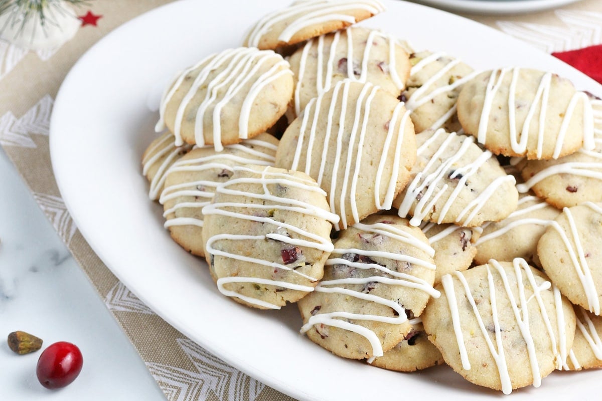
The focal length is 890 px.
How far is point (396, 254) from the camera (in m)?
0.328
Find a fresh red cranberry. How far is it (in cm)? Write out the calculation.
Position in the image: (59, 365)
Opposite edges: (41, 384), (76, 346)
Size in pixels = √((76 − 41)² + (384 − 346)²) = 52 px
Real size ≈ 2.0 cm
Distance from the camera = focal length × real size / size in pixels = 890 × 2.0 / 52 = 34.2 cm
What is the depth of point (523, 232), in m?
0.353
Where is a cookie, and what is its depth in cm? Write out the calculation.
Position in the image: (500, 325)
Opposite edges: (425, 310), (572, 339)
Size in pixels = √((572 − 425)² + (339 − 310)²) = 150 px
Real size ≈ 5.5 cm
Distance from the camera = focal length × real size / size in pixels = 890 × 5.5 / 150 = 32.6 cm
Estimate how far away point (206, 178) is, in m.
0.363
